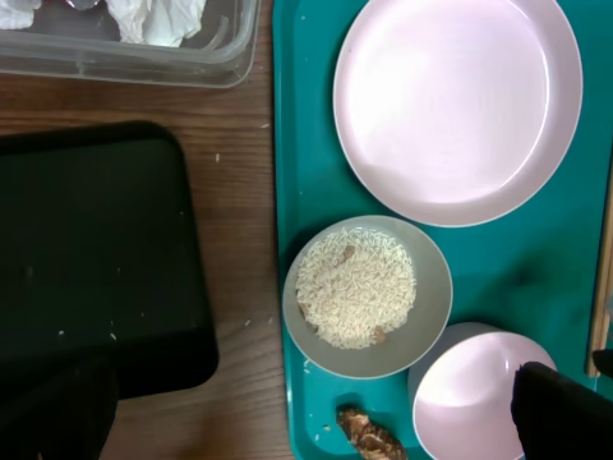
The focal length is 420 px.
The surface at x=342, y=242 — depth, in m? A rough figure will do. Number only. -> 0.31
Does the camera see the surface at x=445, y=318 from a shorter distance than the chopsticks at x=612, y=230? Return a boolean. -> True
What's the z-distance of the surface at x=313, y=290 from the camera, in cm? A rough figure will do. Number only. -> 31
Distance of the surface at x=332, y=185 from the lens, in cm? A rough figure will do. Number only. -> 32
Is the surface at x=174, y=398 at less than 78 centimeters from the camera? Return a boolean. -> True
